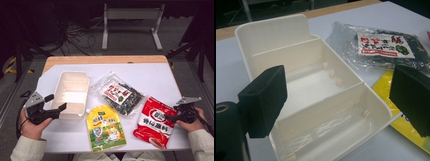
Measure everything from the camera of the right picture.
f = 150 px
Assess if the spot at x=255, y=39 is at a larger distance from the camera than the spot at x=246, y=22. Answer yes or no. no
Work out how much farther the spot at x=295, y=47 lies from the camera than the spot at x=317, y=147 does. 2.5 inches
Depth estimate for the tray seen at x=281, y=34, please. 10.6 inches
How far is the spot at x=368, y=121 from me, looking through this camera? 8.8 inches
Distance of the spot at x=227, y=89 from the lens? 10.2 inches
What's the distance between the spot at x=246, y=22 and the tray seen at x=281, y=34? 69.4 inches
